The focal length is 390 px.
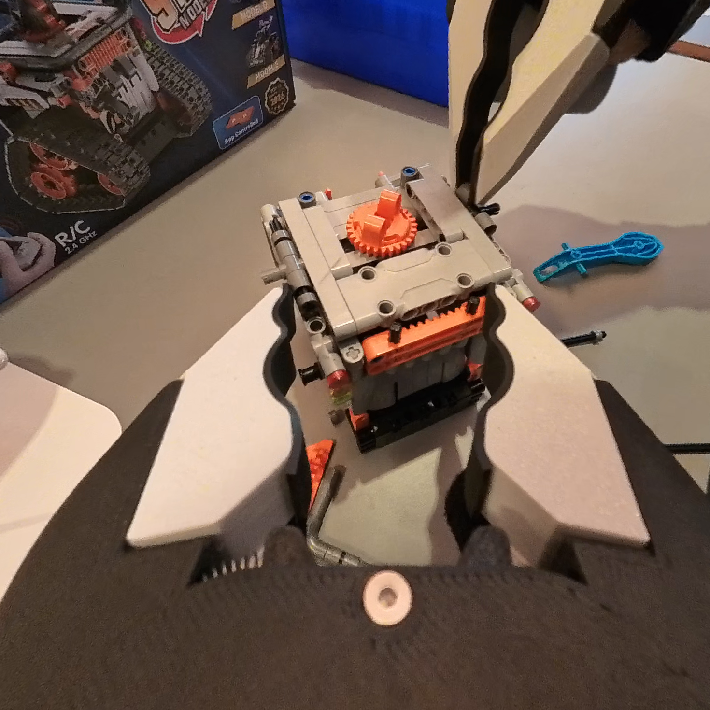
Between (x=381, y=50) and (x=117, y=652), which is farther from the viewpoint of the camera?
(x=381, y=50)

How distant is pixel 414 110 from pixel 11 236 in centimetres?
33.4

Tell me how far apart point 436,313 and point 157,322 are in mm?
200

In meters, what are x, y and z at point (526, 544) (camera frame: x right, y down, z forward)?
(0.030, 0.032, 0.066)

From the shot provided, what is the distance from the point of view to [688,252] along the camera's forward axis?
0.861 ft

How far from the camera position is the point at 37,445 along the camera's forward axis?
0.763 feet

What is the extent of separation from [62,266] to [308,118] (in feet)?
0.788

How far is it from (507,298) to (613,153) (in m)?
0.319

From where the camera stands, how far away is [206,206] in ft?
1.031

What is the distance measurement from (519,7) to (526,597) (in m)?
0.185

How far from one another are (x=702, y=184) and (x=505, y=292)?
12.87 inches

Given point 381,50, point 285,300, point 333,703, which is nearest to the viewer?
point 333,703

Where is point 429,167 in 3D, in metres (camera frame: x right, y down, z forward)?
(0.034, -0.087, 0.168)

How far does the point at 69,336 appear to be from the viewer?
26.7cm

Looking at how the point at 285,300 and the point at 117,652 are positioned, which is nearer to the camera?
the point at 117,652

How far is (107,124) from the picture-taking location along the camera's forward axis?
259mm

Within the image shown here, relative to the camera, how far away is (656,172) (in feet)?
0.992

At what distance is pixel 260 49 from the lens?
0.307 m

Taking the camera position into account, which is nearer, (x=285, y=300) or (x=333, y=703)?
(x=333, y=703)

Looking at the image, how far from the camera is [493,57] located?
0.133m

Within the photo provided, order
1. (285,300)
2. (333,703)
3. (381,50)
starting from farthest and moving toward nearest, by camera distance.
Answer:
(381,50) → (285,300) → (333,703)

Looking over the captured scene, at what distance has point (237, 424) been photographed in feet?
0.269

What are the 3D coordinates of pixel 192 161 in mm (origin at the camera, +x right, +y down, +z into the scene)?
(-131, -162, 323)
